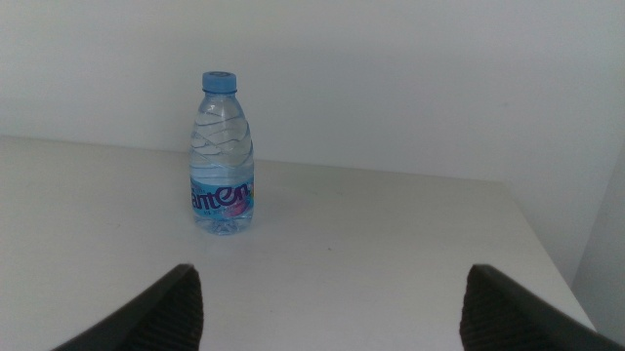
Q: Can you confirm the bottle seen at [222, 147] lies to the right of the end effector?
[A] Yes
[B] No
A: B
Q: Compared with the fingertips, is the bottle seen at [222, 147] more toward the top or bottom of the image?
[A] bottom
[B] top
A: B
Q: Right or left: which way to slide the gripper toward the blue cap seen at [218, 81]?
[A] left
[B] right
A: A
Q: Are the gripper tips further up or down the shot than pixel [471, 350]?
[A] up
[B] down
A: A
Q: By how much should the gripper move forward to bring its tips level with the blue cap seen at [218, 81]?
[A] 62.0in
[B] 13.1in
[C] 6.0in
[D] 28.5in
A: B
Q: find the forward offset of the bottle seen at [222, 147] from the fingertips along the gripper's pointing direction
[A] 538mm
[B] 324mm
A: B
